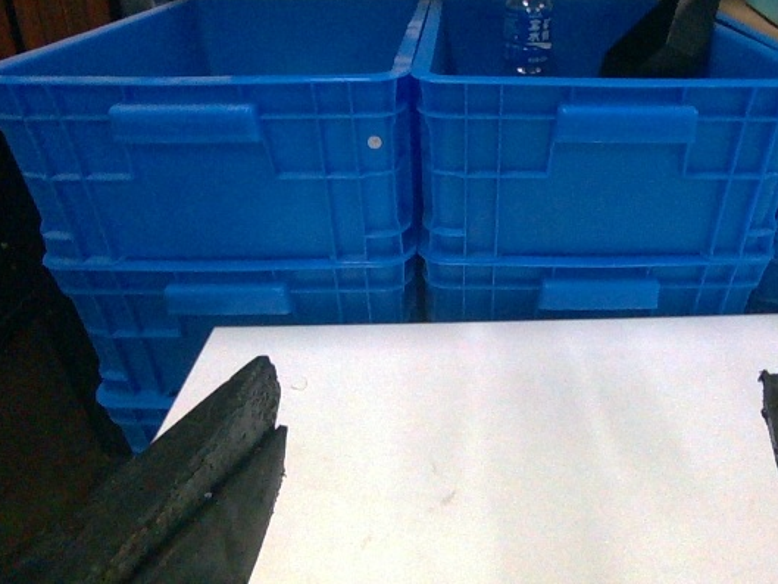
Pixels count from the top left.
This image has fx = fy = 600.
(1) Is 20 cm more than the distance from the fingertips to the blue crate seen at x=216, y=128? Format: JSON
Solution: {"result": false}
